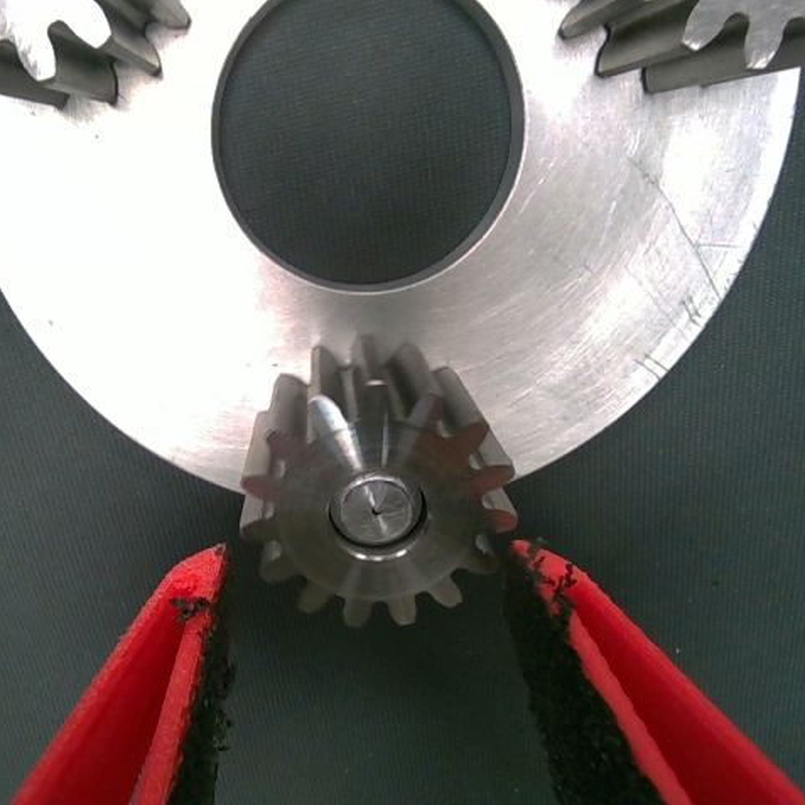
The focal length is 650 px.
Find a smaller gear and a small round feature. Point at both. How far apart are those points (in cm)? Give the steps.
Smaller gear: pixel (377, 475), depth ≈ 9.2 cm
Small round feature: pixel (377, 510), depth ≈ 9.3 cm
Difference in the image plane ≈ 0.5 cm
Depth difference = 9.3 - 9.2 = 0.1 cm
Straight-line distance = sqrt(difference in the image plane^2 + depth difference^2) = sqrt(0.5^2 + 0.1^2) = 0.5 cm
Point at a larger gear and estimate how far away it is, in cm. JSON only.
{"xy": [46, 49], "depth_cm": 7.6}
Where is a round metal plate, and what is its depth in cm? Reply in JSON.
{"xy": [616, 240], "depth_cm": 11.0}
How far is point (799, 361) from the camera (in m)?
0.12
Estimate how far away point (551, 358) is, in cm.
11.7
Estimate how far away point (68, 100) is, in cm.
10.2
